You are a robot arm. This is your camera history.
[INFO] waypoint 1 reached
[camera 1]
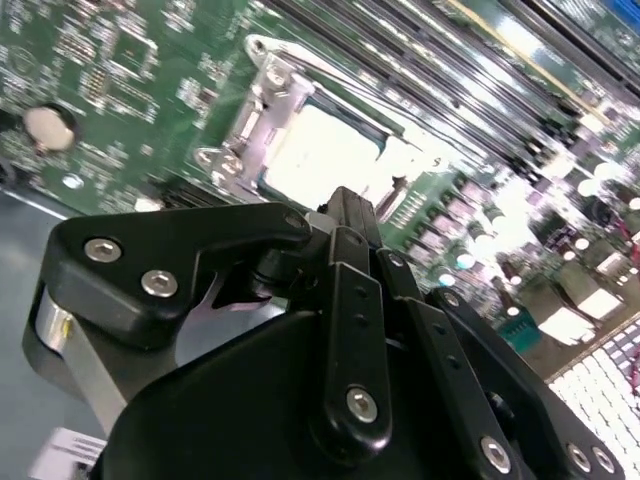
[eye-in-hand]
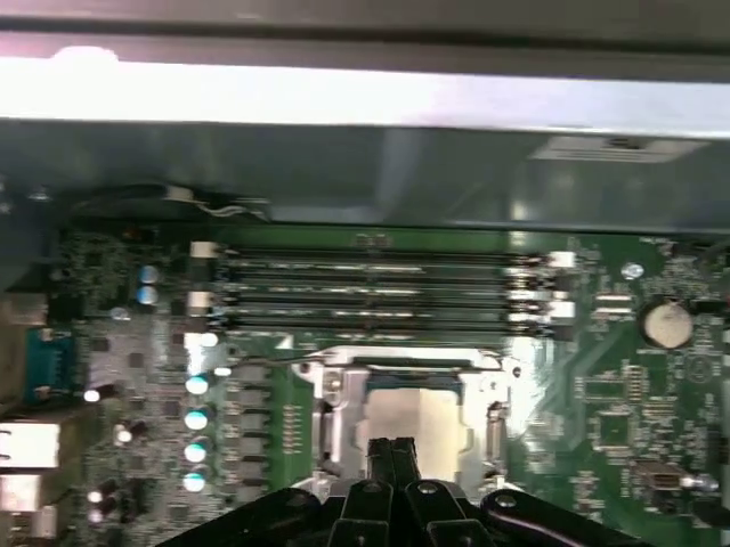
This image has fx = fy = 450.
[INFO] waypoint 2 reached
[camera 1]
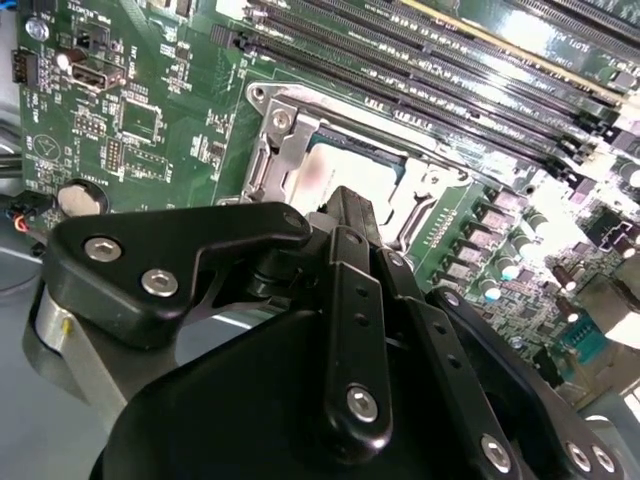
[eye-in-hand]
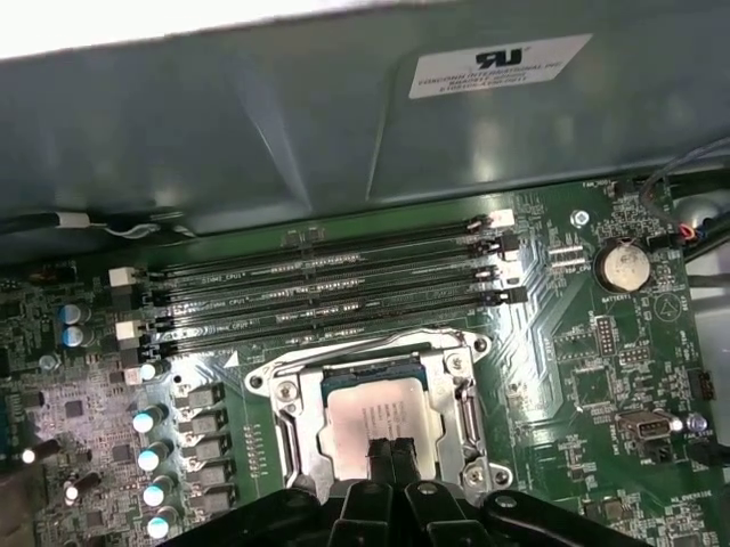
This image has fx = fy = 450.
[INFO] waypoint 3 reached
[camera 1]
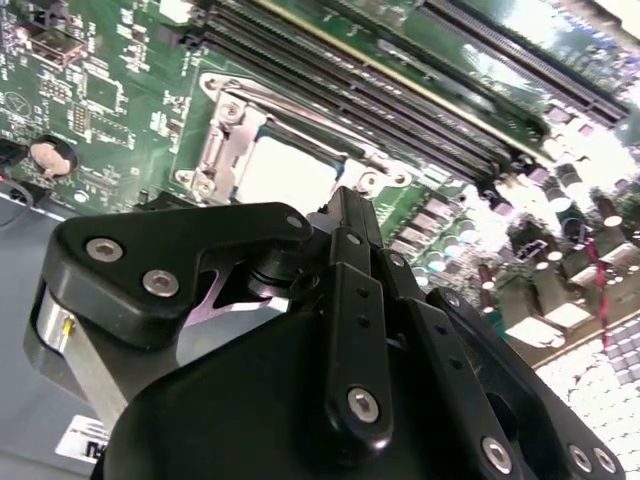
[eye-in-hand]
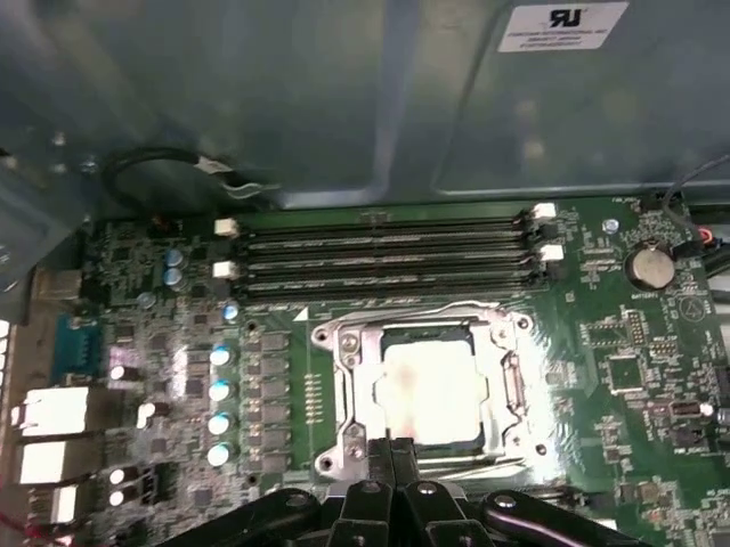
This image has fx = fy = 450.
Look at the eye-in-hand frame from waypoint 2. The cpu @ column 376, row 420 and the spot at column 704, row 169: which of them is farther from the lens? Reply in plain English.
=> The more distant is the spot at column 704, row 169.
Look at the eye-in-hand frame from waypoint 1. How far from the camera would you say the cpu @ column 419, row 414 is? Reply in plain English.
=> The depth is 19.5 centimeters.
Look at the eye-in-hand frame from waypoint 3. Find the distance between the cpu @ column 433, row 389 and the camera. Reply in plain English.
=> Somewhere near 20.0 centimeters.
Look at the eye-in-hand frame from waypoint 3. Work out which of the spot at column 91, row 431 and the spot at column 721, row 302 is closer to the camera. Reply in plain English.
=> The spot at column 91, row 431, by the look of it.
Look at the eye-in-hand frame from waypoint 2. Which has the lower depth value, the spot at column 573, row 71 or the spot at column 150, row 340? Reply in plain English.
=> The spot at column 573, row 71 is nearer.
